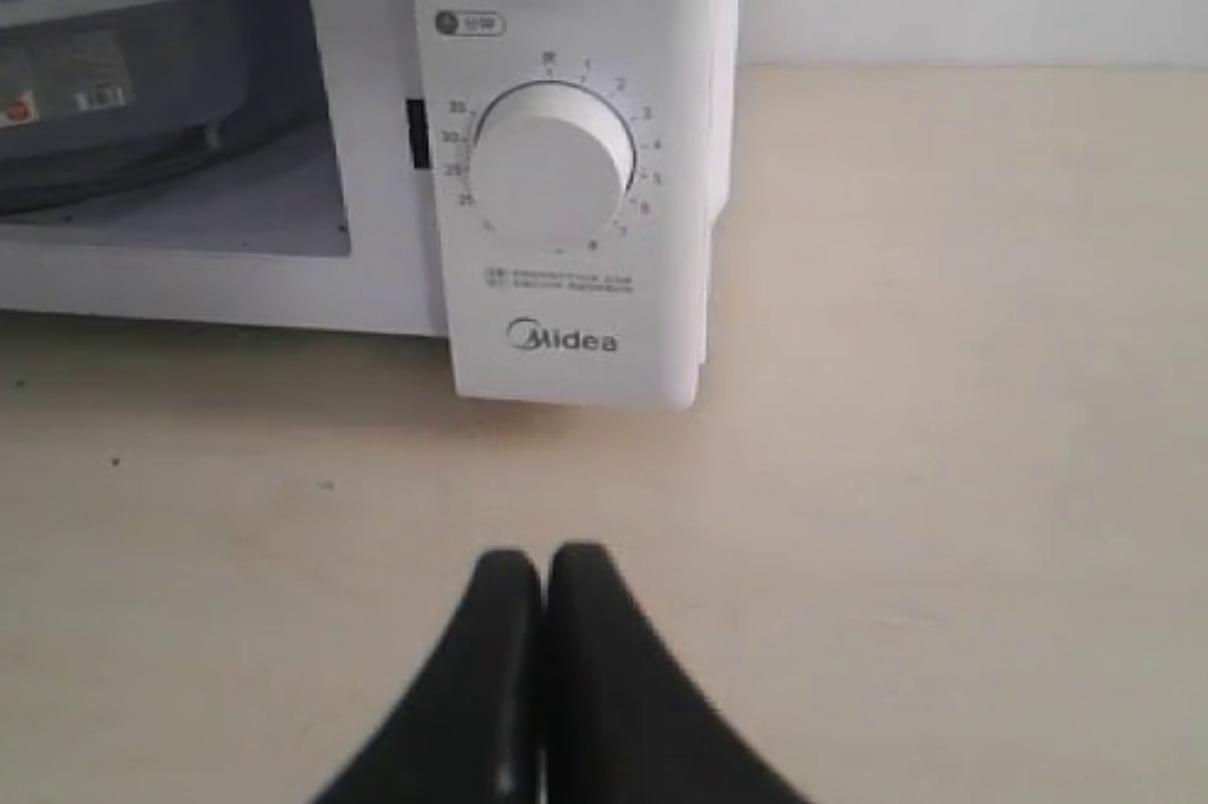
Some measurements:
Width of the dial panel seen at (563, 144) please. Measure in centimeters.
4.6
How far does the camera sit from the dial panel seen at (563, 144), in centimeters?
32.4
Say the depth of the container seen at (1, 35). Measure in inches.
17.0
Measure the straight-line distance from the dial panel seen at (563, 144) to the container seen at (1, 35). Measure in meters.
0.232
